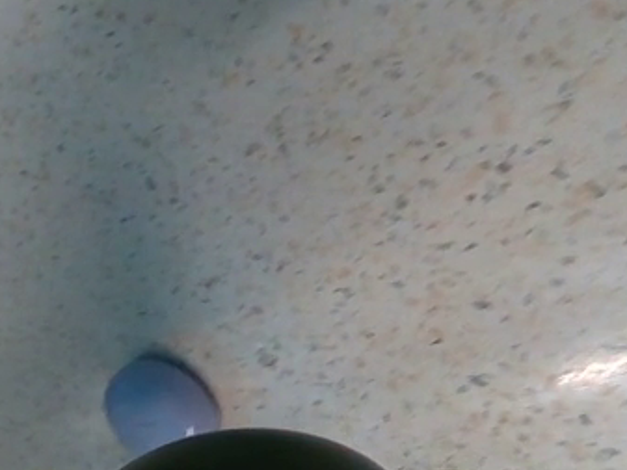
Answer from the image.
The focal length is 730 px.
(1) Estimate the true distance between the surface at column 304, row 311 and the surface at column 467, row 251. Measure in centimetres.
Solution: My estimate is 6.0cm.
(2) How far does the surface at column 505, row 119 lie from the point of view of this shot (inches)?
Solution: 6.9in from the camera.
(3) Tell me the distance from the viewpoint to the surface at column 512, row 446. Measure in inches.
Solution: 8.7in, roughly.
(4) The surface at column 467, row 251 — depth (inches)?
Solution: Around 7.7in.
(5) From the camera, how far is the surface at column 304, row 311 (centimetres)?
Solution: 23.2cm or so.
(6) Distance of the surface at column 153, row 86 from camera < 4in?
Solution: Nope
